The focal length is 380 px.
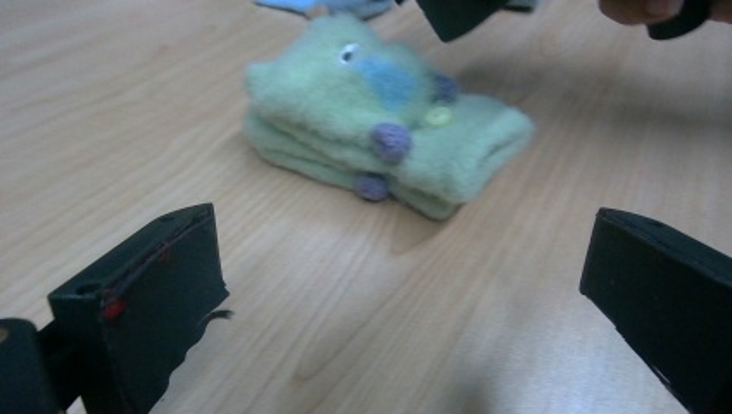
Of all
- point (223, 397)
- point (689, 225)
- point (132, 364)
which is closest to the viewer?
point (132, 364)

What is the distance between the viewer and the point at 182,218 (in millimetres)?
79

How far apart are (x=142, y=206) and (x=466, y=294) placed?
5.62 inches

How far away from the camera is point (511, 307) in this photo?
13.8cm

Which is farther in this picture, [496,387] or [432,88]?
[432,88]

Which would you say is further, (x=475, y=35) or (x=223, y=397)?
(x=475, y=35)

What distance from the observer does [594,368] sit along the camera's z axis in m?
0.125

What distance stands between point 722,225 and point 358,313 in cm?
17.1

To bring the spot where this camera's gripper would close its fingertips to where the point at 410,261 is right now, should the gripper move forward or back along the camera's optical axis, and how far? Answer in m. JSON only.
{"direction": "forward", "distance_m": 0.037}

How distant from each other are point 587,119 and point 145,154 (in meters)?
0.245

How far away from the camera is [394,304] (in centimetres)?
13.8

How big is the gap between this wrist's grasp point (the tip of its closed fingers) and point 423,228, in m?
0.050

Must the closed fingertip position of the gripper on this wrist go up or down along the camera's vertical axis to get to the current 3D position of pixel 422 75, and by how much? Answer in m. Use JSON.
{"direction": "up", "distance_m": 0.064}

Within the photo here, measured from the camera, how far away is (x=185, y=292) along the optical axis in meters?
0.075

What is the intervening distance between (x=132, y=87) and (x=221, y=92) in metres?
0.056

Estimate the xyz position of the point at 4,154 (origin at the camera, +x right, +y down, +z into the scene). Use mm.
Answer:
(-179, -26, 184)

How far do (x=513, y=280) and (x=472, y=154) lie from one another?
0.170ft

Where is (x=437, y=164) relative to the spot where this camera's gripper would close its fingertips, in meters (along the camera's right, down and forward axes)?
(0.018, -0.024, 0.032)

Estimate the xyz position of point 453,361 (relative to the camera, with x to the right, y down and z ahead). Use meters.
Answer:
(0.029, 0.051, 0.125)

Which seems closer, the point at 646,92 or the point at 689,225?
the point at 689,225

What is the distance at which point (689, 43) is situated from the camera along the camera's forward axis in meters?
0.290

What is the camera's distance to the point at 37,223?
156 mm

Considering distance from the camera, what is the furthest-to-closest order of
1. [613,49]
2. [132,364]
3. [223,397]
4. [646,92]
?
[613,49] > [646,92] > [223,397] > [132,364]

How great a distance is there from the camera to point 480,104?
159 millimetres

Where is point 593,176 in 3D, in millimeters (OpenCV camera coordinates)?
(114, -15, 187)

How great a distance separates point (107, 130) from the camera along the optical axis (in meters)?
0.199

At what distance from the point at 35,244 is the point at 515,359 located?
0.188 meters
